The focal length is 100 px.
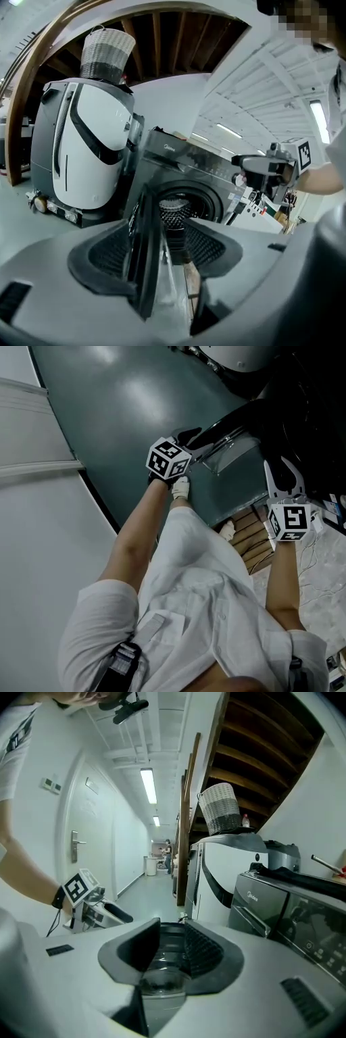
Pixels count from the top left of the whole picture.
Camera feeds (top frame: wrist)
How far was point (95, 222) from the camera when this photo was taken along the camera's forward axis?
54.1cm

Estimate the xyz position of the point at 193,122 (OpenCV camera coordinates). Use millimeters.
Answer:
(424, -986, 1897)

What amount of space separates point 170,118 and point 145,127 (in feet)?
1.545

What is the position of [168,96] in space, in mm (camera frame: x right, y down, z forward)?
(-39, -1367, 1567)

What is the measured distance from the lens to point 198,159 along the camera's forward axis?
450 mm

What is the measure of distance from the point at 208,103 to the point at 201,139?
3539 mm

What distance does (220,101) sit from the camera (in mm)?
2516

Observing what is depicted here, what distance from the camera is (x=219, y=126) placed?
3.993 meters

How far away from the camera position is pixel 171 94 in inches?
61.70

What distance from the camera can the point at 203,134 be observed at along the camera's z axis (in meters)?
6.052

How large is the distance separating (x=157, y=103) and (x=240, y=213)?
2.084 meters

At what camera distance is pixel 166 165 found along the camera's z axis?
1.434 ft

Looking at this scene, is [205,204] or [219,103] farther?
[219,103]

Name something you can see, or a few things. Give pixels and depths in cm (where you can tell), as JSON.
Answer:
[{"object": "wicker basket", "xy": [107, 50]}, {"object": "white machine", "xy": [88, 148], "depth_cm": 43.5}]

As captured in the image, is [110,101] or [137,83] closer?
[110,101]

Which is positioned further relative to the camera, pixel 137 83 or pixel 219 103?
pixel 219 103

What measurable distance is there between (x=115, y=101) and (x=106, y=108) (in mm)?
65

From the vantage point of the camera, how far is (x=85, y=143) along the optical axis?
42.1 cm
